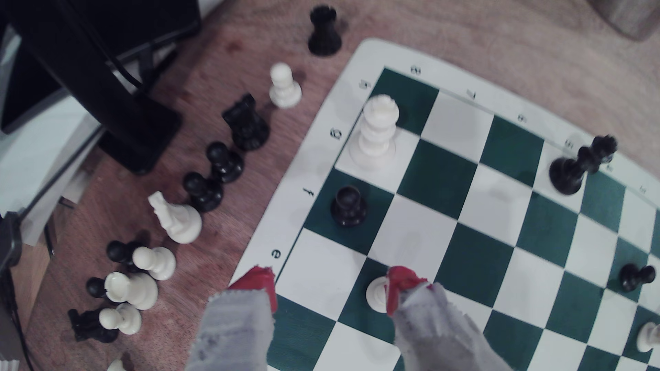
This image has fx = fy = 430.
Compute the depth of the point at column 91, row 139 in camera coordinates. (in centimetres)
~22.9 cm.
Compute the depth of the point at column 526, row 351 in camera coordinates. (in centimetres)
~20.6 cm.
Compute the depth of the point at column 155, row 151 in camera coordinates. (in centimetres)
~23.3 cm.
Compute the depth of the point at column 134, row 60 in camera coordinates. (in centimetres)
~26.2 cm.
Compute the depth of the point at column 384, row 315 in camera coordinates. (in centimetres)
~21.2 cm.
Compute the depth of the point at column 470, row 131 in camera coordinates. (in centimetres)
~24.5 cm.
